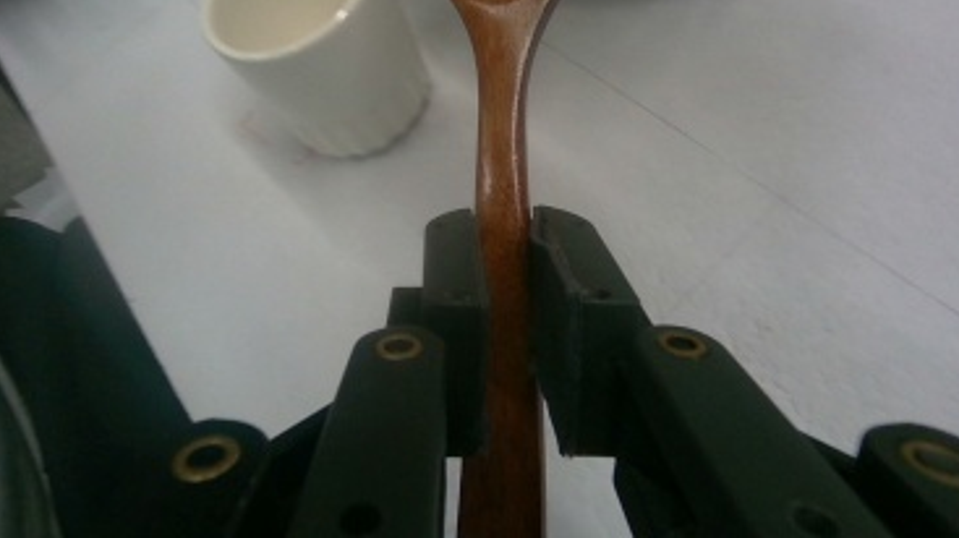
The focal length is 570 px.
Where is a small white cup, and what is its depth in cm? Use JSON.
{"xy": [301, 16], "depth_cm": 22.7}
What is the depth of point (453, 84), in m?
0.238
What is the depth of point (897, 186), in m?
0.177
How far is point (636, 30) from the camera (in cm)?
22.5
